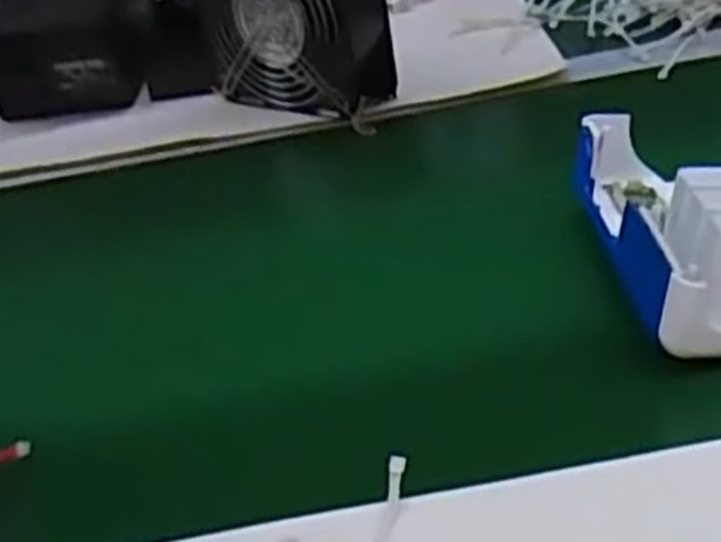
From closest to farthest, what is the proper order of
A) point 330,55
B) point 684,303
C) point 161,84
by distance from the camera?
point 684,303, point 330,55, point 161,84

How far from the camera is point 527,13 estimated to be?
887mm

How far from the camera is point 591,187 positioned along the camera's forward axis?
0.602 metres

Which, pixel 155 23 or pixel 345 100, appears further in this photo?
pixel 155 23

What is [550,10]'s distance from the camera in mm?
887

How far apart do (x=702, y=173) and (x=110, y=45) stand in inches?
20.98

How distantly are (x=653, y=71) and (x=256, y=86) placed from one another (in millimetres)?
308

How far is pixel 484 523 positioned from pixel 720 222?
0.188 meters

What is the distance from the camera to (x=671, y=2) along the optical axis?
0.837 metres

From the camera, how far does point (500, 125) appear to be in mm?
796

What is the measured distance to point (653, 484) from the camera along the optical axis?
1.421 ft

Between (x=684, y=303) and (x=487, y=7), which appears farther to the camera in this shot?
(x=487, y=7)

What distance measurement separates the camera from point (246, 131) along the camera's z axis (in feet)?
2.707

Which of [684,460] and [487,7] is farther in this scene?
[487,7]

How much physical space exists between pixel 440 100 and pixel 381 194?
0.282ft

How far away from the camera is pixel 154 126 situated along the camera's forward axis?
837 mm

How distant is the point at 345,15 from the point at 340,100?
65mm

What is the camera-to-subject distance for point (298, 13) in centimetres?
74.1

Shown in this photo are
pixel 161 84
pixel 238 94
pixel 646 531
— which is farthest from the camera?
pixel 161 84

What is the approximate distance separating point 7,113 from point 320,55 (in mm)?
294

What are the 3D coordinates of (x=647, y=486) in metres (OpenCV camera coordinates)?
(0.124, 0.093, 0.433)

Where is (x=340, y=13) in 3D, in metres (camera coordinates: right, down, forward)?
(-0.013, -0.180, 0.720)

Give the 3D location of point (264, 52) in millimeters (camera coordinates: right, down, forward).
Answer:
(-73, -166, 783)
